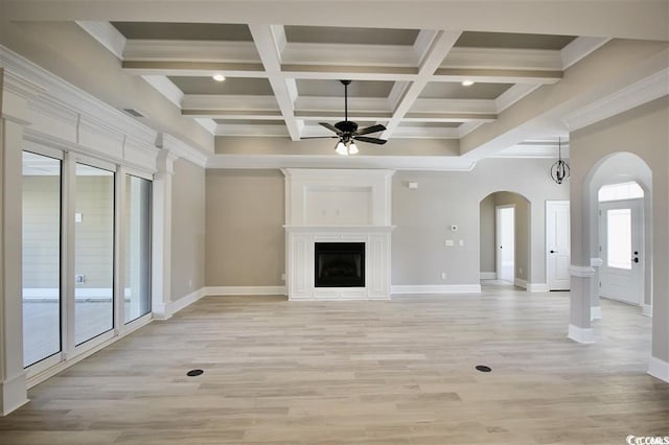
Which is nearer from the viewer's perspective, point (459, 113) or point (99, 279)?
point (99, 279)

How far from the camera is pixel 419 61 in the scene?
3.08 metres

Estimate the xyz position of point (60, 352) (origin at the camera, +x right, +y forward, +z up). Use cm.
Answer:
(-275, 314, -130)

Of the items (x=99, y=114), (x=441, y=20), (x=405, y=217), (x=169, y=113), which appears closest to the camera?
(x=441, y=20)

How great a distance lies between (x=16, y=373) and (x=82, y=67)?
2508mm

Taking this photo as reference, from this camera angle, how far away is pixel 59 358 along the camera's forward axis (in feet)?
10.2

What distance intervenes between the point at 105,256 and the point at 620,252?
8590 mm

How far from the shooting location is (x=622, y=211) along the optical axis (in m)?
5.91

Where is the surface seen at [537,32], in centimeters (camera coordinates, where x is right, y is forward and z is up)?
(140, 216, 131)

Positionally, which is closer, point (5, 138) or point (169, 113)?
point (5, 138)

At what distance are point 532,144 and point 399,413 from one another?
6.10 m

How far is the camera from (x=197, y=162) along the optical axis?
5918mm

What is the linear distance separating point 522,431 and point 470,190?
5.35 meters

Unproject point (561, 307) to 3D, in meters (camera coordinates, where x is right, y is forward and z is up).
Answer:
(4.00, 5.51, -1.50)

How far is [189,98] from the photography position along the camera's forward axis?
171 inches

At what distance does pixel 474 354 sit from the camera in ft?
11.4

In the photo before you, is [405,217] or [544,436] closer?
[544,436]

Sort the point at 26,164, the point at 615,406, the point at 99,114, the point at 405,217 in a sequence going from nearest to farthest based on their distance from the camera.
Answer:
the point at 615,406
the point at 26,164
the point at 99,114
the point at 405,217

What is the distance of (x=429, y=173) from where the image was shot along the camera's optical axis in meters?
6.76

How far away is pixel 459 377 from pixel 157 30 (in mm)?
4237

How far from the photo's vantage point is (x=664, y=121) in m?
2.83

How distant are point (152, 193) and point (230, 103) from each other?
1872 mm

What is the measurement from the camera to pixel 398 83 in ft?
12.5
